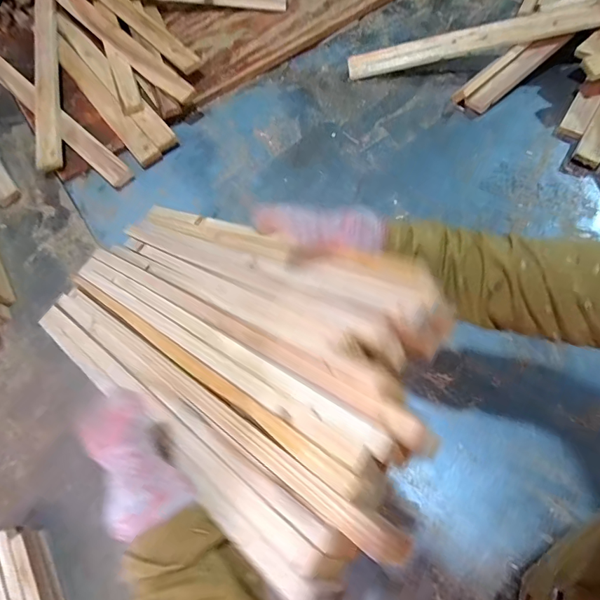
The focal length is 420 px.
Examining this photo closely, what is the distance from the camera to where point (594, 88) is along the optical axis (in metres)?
0.69

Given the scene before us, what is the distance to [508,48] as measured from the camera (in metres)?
0.72

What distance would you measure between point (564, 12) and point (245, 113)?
1.867 feet

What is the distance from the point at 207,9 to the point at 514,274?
35.05 inches

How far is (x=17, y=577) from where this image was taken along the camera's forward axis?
0.50 metres

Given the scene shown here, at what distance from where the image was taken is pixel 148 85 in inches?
30.81

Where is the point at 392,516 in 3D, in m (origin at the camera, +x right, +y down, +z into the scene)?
(0.109, 0.254, 0.505)

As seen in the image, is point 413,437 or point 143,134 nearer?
point 413,437

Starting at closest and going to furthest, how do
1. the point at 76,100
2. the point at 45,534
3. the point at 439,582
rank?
the point at 439,582
the point at 45,534
the point at 76,100

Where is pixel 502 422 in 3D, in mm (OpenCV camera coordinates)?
(258, 155, 533)

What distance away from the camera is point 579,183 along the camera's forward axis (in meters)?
0.65

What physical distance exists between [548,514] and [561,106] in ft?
2.15

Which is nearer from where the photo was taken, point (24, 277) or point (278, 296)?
point (278, 296)

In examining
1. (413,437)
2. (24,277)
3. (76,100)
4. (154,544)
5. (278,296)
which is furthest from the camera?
(76,100)

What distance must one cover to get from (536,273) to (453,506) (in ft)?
1.07

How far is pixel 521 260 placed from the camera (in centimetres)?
32.2

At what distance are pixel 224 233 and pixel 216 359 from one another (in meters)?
0.16

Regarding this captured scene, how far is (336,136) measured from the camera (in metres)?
0.73

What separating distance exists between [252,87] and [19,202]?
465 mm

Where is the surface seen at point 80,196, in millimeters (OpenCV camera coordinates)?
(-372, -177, 728)

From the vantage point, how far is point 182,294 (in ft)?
1.40

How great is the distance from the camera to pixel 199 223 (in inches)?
20.44

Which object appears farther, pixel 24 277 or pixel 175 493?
pixel 24 277
